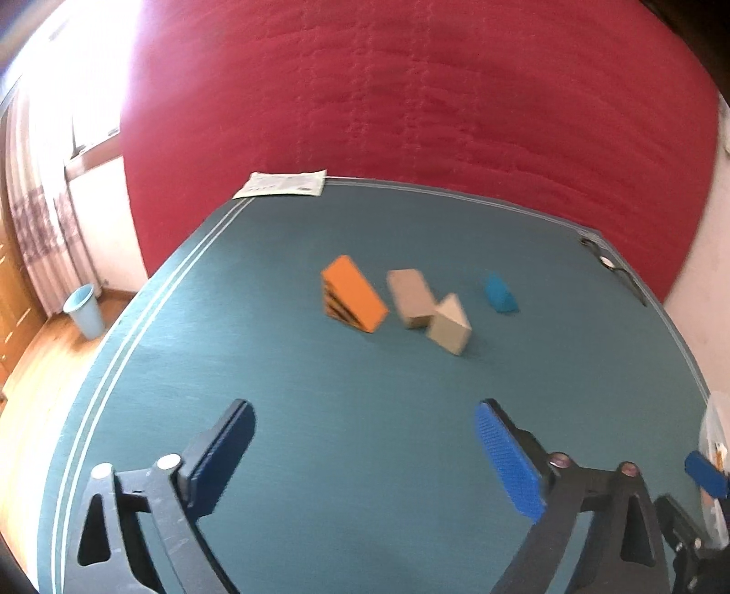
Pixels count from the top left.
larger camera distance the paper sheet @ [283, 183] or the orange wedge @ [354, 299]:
paper sheet
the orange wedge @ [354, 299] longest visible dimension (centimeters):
5.9
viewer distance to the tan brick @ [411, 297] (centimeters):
22.5
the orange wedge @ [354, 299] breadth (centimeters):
4.0
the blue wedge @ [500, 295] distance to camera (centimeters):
23.4
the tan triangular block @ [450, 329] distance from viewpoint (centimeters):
19.3
